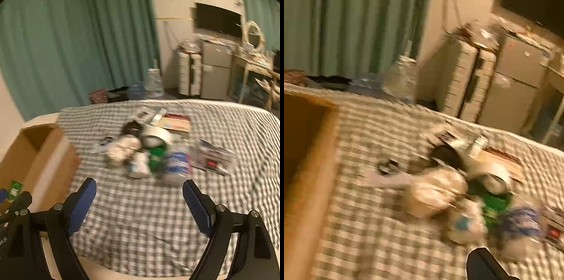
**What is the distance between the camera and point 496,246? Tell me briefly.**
Point 496,246 lies at roughly 0.35 meters from the camera.

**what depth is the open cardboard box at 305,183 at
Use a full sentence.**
The open cardboard box at 305,183 is at a depth of 0.18 meters.

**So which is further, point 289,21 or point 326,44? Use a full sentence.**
Of point 289,21 and point 326,44, the one sitting further away is point 326,44.

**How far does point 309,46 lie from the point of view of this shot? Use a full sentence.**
The distance between the camera and point 309,46 comes out to 1.90 meters.

